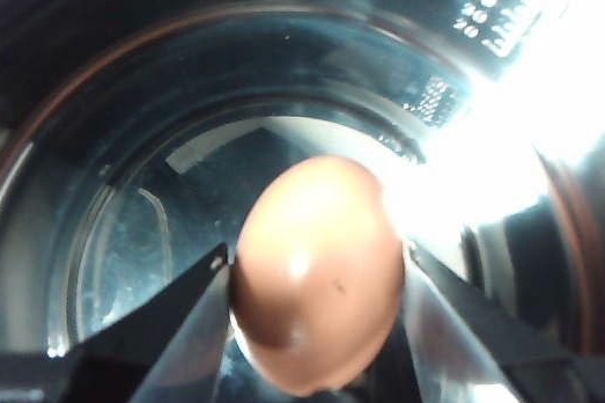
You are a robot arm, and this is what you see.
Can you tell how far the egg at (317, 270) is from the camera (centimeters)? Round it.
11 cm

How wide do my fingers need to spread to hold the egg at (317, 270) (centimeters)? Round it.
4 cm

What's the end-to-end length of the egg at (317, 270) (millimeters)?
55 mm

